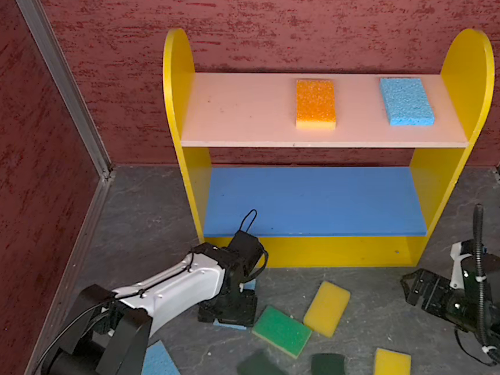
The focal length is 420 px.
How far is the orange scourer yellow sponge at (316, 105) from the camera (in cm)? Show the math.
Actual span ≈ 7.6 cm
Edges: (294, 105), (337, 105)
Span in pixels = 337 − 294 = 43 px
Depth = focal length × actual span ÷ span in pixels = 420 × 7.6 ÷ 43 = 74.2 cm
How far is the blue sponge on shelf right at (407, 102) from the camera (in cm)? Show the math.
Actual span ≈ 8.3 cm
Edges: (384, 102), (430, 102)
Span in pixels = 430 − 384 = 46 px
Depth = focal length × actual span ÷ span in pixels = 420 × 8.3 ÷ 46 = 75.8 cm
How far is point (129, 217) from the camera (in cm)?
112.7
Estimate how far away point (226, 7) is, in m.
0.895
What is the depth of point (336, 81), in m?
0.805
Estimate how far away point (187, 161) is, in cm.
74.4
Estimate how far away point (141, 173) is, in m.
1.234
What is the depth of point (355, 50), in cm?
97.0
